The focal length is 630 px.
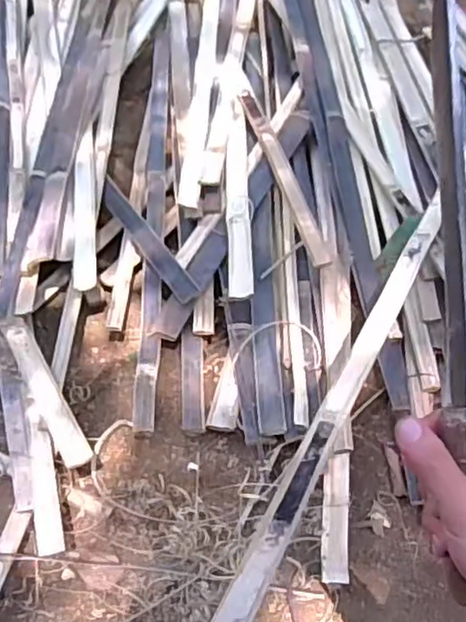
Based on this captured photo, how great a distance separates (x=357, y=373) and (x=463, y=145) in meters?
0.612

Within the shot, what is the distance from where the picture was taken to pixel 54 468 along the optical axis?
79.2 centimetres

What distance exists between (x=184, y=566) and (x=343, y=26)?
1.015 metres

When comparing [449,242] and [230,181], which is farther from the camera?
[230,181]

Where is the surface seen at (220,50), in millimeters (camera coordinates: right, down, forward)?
(-12, -470, 1351)

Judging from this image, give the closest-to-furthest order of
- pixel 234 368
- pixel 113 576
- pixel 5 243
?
pixel 113 576, pixel 234 368, pixel 5 243

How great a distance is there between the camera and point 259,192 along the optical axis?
41.68 inches

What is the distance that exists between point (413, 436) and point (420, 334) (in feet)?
2.000

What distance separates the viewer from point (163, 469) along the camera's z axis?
84.4 cm

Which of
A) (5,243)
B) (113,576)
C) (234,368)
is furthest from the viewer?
(5,243)

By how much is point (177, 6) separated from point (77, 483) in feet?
3.407

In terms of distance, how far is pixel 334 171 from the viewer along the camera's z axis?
42.27 inches

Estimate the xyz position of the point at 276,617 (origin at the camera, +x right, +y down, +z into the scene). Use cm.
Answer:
(5.2, 38.0, 71.9)

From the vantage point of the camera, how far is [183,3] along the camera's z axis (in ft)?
4.850

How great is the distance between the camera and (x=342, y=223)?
1.026 m

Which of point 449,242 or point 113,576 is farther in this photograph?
point 449,242

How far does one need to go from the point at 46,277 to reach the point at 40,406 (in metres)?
0.277

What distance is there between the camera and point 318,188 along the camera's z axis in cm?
109.3

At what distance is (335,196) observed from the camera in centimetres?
105.6

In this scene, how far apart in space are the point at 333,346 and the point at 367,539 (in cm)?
27.2

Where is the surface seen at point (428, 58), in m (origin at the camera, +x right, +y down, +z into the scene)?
(0.361, -0.440, 1.239)

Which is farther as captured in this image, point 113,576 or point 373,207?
point 373,207

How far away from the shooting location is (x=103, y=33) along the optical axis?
1402 millimetres
